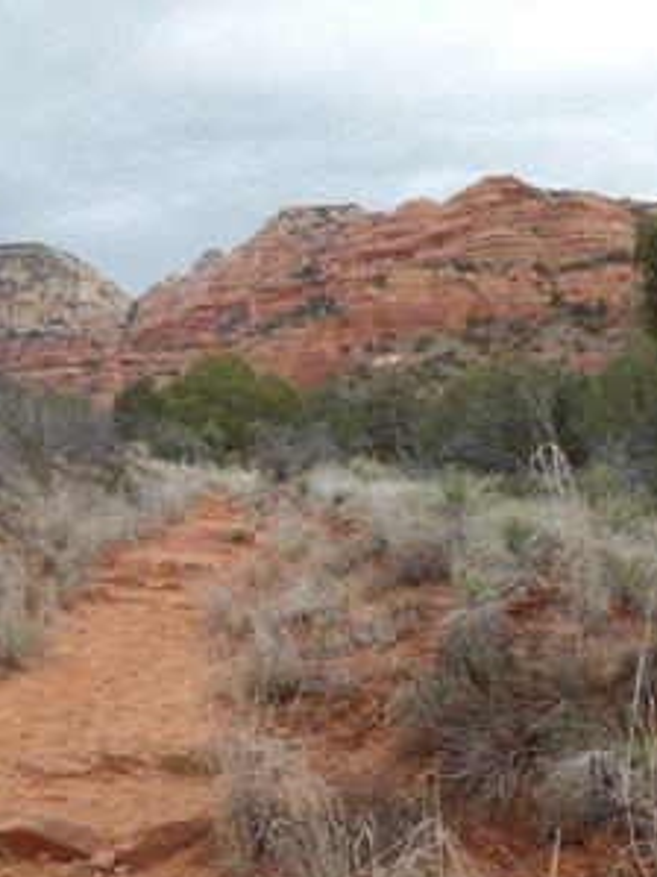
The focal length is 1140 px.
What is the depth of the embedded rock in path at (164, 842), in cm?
434.8
